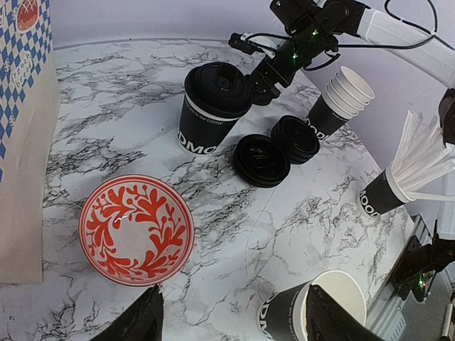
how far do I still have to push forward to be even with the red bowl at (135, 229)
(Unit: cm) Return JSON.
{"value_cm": 14.1}
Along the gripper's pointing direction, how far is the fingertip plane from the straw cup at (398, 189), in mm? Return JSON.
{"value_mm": 250}
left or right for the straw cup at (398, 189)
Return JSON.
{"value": "right"}
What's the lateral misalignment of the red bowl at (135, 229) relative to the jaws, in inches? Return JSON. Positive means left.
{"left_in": 4.4}
